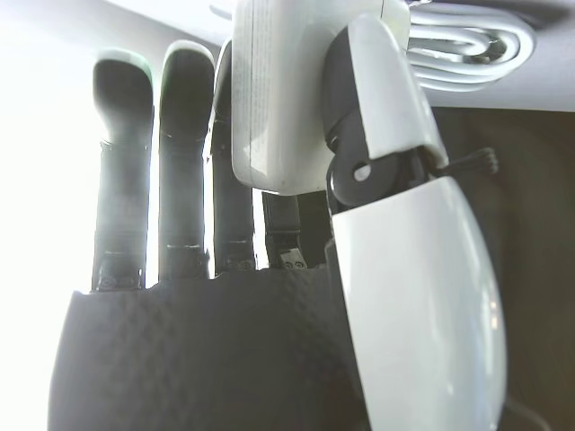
Question: depth of the point at (x=32, y=285)
Roughly is fine.
Answer: About 29 cm.

Question: Estimate how far from the lens the point at (x=532, y=155) is. Roughly is fine.
Answer: About 51 cm.

Question: Distance from camera: which is greater, the point at (x=557, y=147) or the point at (x=9, y=290)?
Answer: The point at (x=557, y=147).

Question: Distance of the point at (x=454, y=31) from the lens? Roughly is fine.
Answer: About 19 cm.

Question: If you measured straight from the point at (x=32, y=285) to the point at (x=505, y=184) with a ruler, what would you get? Roughly is fine.
Answer: About 76 cm.

Question: Could you check if the point at (x=72, y=44) is closer to the camera than 10 cm?
Answer: No.

